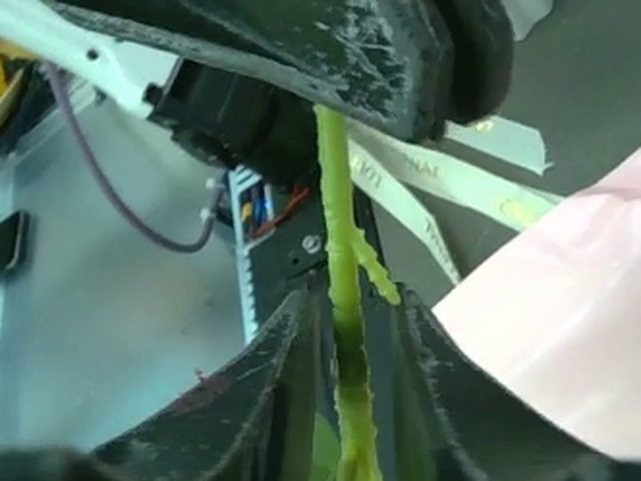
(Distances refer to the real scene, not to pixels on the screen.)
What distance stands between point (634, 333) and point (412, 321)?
306 millimetres

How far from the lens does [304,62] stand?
0.102 m

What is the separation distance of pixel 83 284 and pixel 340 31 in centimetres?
69.8

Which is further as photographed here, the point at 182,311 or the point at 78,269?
the point at 78,269

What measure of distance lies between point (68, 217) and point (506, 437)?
2.580 ft

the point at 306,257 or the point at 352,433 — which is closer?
the point at 352,433

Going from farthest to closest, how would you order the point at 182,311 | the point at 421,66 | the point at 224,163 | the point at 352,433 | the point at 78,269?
the point at 78,269
the point at 182,311
the point at 224,163
the point at 352,433
the point at 421,66

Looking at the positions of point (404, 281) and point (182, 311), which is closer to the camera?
point (404, 281)

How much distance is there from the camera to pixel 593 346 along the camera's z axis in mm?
399

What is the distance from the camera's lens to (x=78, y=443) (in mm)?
670

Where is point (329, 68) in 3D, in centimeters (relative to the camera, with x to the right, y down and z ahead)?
(0.1, -2.2, 9.8)

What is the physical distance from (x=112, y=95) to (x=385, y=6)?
435 mm

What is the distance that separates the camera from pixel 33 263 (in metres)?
0.825

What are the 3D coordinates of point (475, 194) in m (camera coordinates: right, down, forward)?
(0.101, -0.030, 0.485)

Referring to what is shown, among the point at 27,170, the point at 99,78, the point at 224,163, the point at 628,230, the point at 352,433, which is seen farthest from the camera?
the point at 27,170

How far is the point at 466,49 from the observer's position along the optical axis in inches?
3.60

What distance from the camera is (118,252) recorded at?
730 mm

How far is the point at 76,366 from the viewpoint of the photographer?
71.2 cm

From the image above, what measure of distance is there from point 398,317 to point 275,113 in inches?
16.45

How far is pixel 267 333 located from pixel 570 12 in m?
0.440

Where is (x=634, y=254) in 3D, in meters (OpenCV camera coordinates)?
(0.164, 0.007, 0.384)

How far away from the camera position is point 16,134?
947mm

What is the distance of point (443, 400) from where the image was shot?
0.090m
